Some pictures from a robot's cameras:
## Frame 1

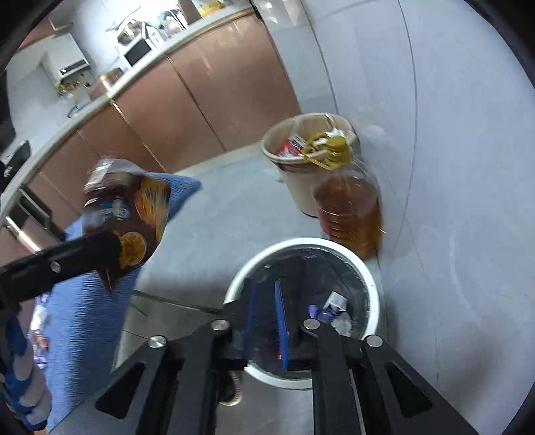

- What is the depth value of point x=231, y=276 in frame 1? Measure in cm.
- About 68.8 cm
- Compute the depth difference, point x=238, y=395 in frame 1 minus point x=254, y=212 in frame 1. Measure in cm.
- About -41.1 cm
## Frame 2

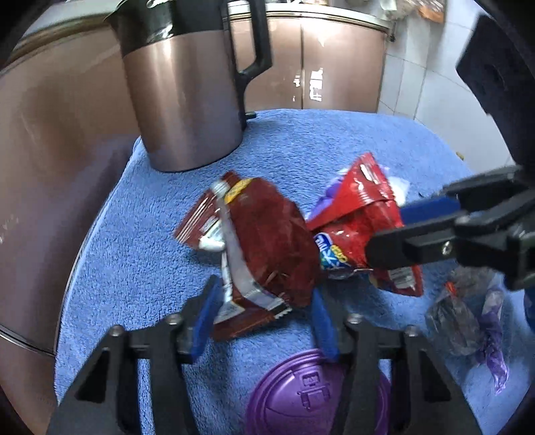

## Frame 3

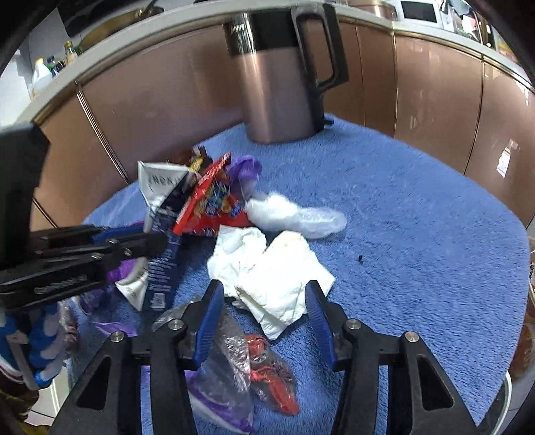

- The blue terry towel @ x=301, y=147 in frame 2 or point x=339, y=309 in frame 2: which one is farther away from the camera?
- The blue terry towel @ x=301, y=147 in frame 2
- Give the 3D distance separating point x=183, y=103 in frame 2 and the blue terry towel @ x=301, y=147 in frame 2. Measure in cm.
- About 15.3 cm
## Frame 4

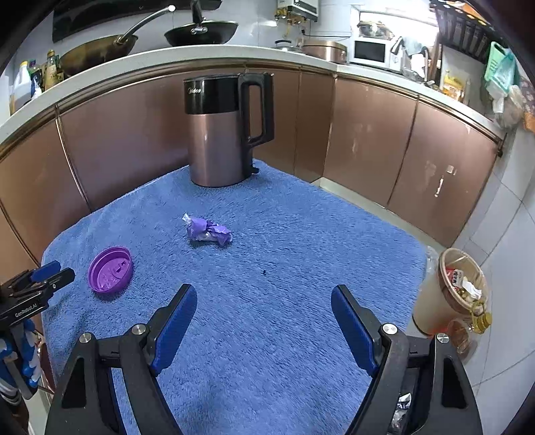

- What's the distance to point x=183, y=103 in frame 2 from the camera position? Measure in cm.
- About 17.8 cm
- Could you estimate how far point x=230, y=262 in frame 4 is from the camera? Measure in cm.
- About 28.0 cm
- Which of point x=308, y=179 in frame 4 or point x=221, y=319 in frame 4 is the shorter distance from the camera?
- Point x=221, y=319 in frame 4
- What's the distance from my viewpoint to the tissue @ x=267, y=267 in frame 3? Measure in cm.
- About 13.5 cm
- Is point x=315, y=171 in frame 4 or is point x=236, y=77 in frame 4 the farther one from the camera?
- Point x=315, y=171 in frame 4
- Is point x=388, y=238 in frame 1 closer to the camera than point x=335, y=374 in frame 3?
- Nope
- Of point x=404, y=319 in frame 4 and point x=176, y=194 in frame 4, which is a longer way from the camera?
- Point x=176, y=194 in frame 4
